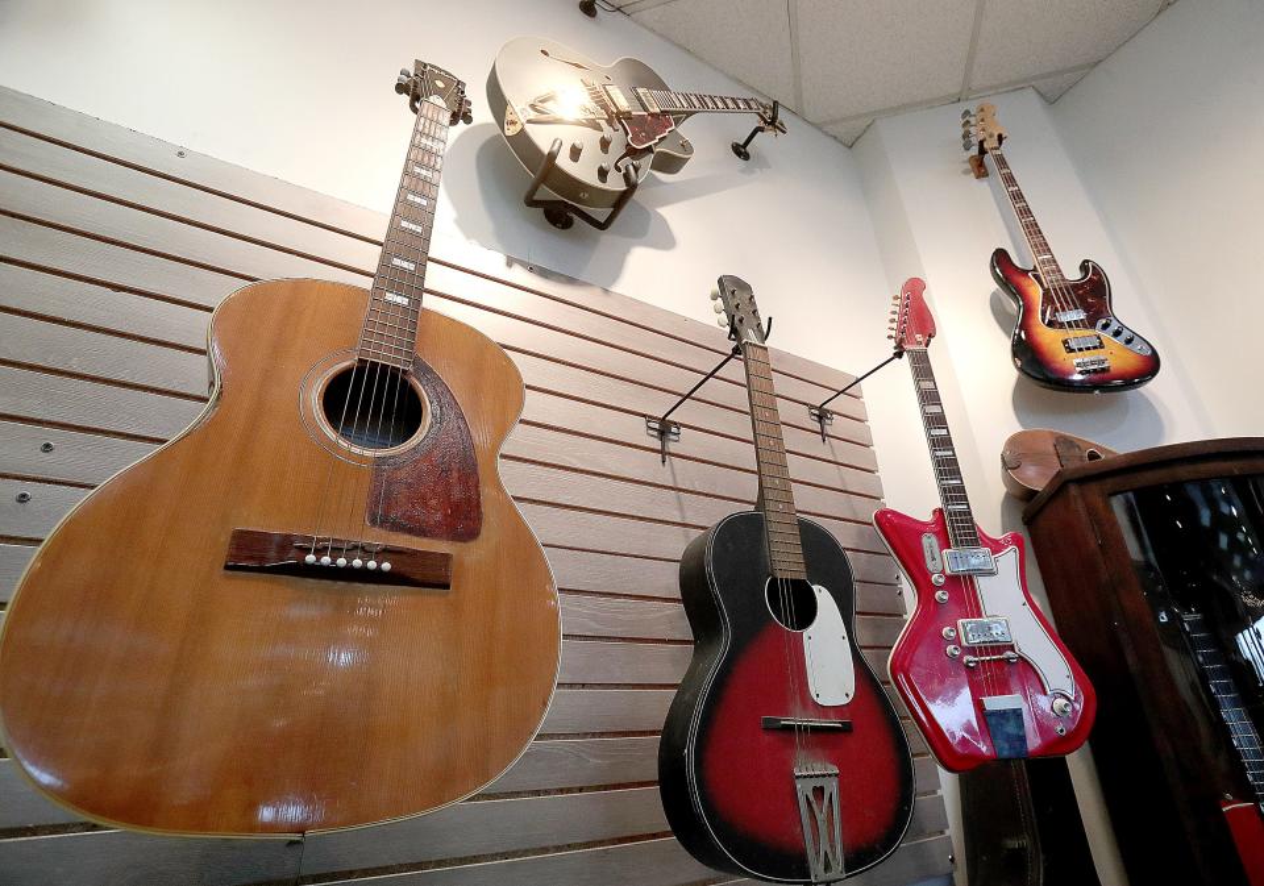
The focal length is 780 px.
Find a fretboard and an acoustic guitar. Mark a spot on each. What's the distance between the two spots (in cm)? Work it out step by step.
Fretboard: at (407, 246), depth ≈ 123.0 cm
Acoustic guitar: at (780, 682), depth ≈ 117.2 cm
Gap across the image ≈ 88.7 cm
Depth gap = 123.0 − 117.2 = 5.8 cm
Total distance = √(gap across the image² + depth gap²) = √(88.7² + 5.8²) = 88.9 cm
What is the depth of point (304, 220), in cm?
145.2
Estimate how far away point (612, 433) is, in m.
1.58
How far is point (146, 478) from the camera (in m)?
0.84
